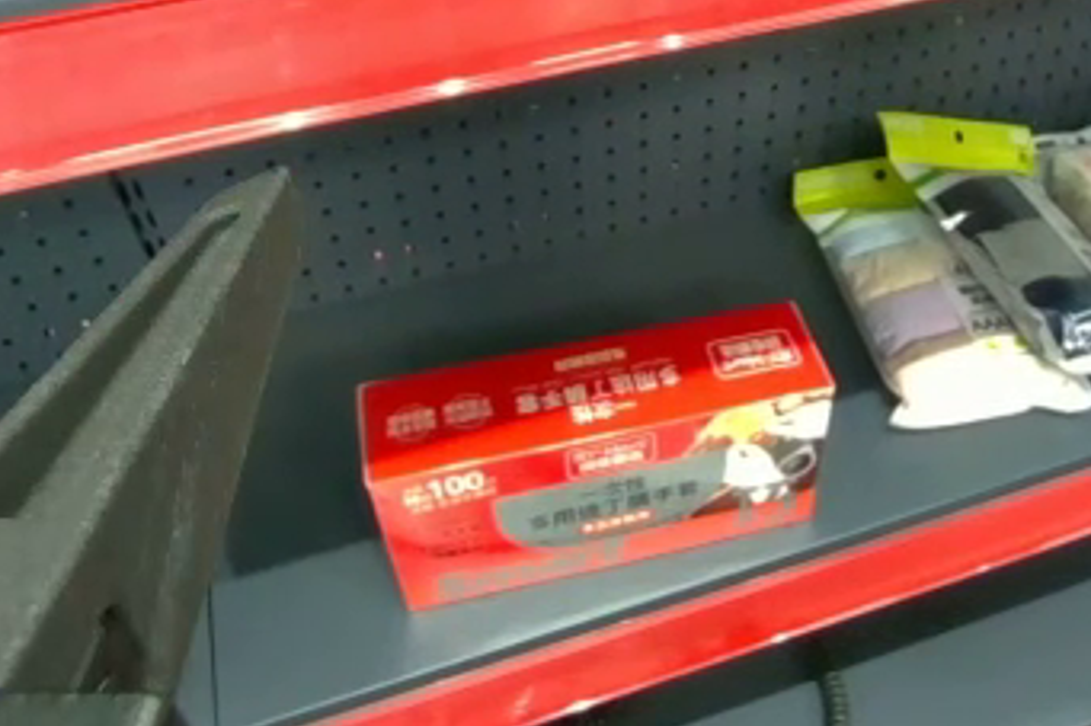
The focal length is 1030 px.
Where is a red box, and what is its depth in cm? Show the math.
Position in the image: (571, 458)
Opposite edges: (376, 499), (831, 410)
Apparent span = sqrt((831 - 376)^2 + (499 - 410)^2) = 464 px
Real span ≈ 22.8 cm
Distance from the camera = focal length * real span / apparent span = 1030 * 22.8 / 464 = 50.6 cm
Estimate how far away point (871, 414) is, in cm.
63.8
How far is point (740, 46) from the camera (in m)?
0.693
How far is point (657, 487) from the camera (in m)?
0.533
